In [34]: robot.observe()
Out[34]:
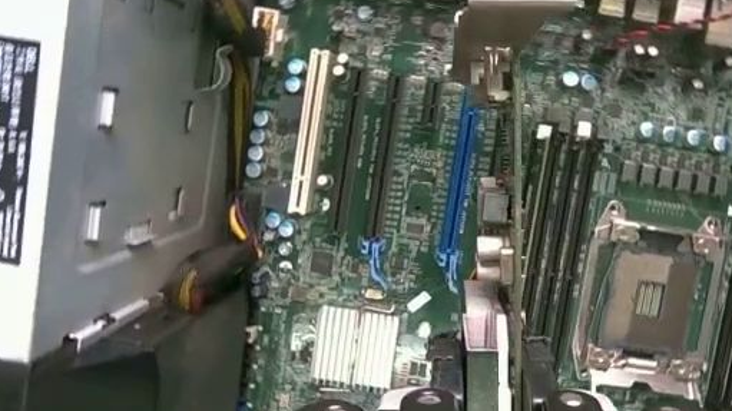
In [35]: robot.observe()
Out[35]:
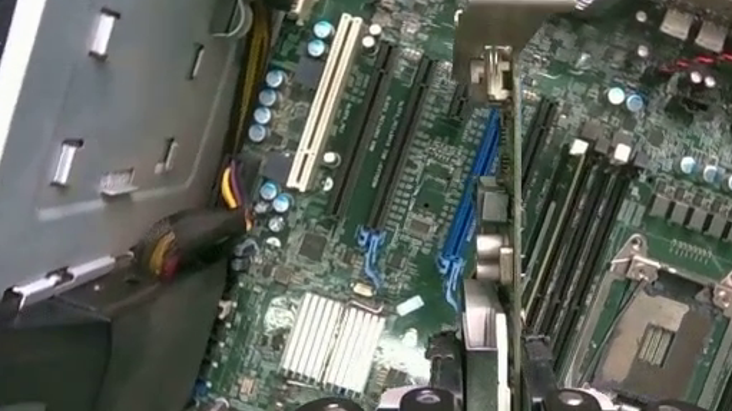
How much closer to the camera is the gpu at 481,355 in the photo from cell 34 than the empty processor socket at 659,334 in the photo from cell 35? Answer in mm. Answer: 158 millimeters
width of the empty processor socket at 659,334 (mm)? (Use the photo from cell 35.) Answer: 46 millimeters
